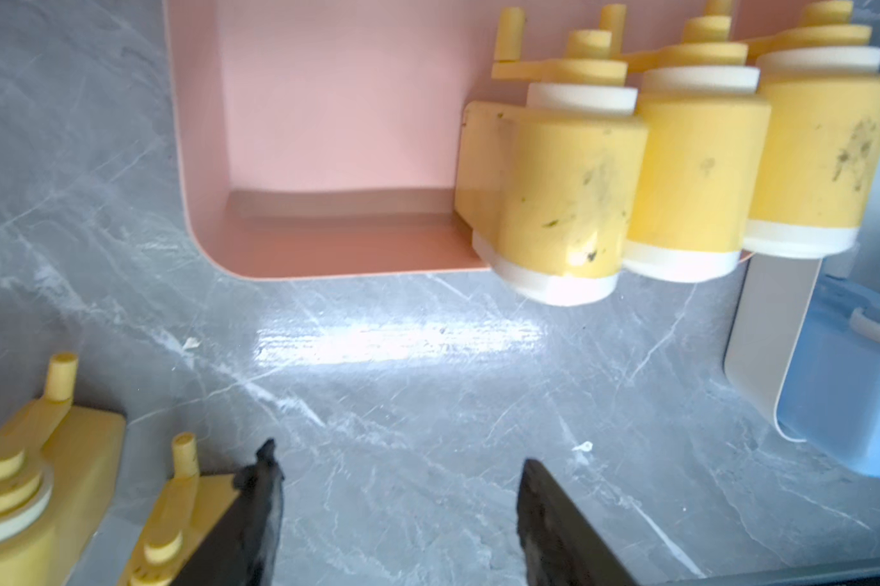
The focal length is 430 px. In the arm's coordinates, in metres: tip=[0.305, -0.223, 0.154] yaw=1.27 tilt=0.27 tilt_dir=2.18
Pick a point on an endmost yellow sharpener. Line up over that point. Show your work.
Endmost yellow sharpener: at (194, 501)
Going straight down, the gripper lands at: (361, 274)
Error right in the picture ≈ -0.087 m
Error up in the picture ≈ -0.097 m
Picture right, in the arm's axes = (cos(yaw), sin(yaw)) = (cos(1.27), sin(1.27)) = (0.296, 0.955)
Picture up, in the arm's axes = (-sin(yaw), cos(yaw)) = (-0.955, 0.296)
Move = error right × picture right + error up × picture up = -0.087 × (0.296, 0.955) + (-0.097) × (-0.955, 0.296) = (0.067, -0.112) m
Goal = tip + move = (0.305, -0.223) + (0.067, -0.112) = (0.372, -0.335) m
Distance to move = √(0.067² + (-0.112)²) = 0.131 m
Lined up already (within 0.02 m)? 0.131 ≥ 0.02, so no
